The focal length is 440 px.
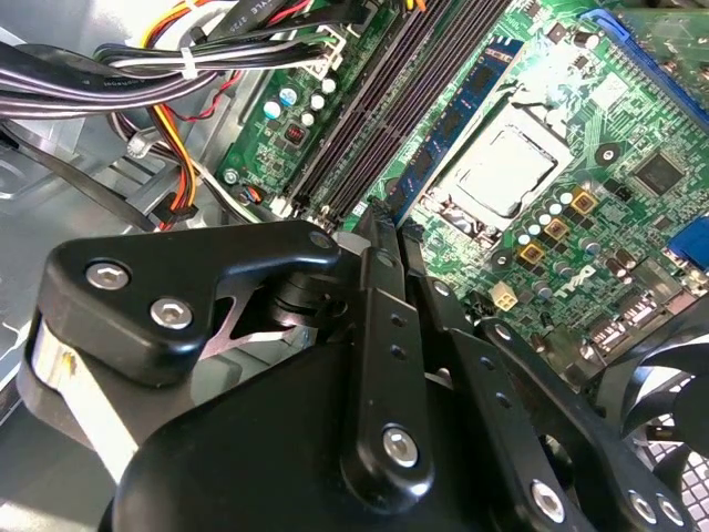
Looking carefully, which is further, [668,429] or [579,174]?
[579,174]

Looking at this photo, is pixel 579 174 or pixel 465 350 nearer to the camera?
pixel 465 350

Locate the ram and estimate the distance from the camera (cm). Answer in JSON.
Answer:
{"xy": [466, 104], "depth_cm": 16.8}

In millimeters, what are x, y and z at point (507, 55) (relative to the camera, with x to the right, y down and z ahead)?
(57, -77, 161)

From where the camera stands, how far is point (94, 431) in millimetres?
69

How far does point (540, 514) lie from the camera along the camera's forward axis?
0.061m

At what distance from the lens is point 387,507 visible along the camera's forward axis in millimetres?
59

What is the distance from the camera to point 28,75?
119 millimetres

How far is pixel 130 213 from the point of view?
0.512ft

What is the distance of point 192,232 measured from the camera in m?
0.093

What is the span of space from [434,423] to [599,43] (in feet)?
0.623

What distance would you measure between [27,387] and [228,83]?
0.164 m

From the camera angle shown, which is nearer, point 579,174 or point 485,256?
point 579,174

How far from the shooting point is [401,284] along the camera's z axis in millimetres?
117

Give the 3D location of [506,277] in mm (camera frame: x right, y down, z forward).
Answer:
(89, 8, 253)

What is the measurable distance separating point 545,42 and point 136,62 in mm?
163

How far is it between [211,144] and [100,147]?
5.3 cm

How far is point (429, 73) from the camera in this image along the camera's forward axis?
19.4 centimetres
